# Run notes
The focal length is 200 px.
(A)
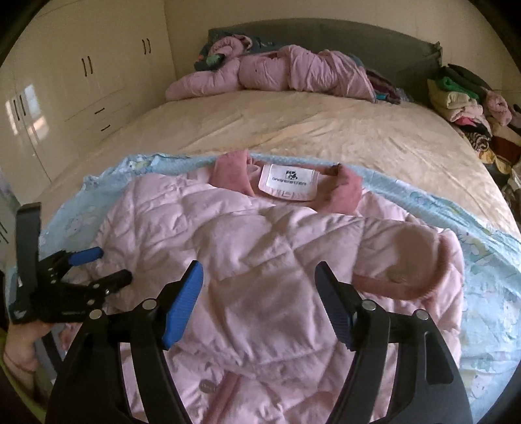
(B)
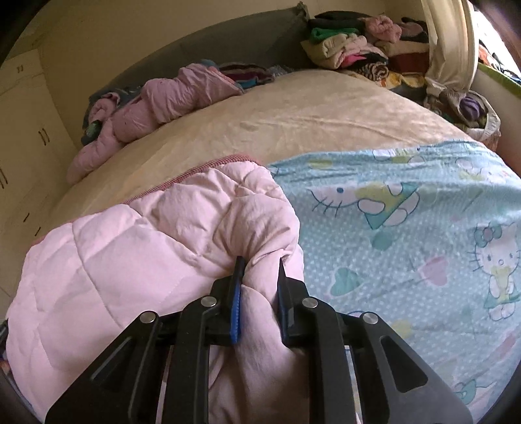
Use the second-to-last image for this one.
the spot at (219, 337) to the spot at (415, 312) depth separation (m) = 0.063
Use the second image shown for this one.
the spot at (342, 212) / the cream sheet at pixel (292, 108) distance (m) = 0.403
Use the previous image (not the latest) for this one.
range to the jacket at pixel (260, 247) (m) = 0.170
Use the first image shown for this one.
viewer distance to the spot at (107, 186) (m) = 0.402
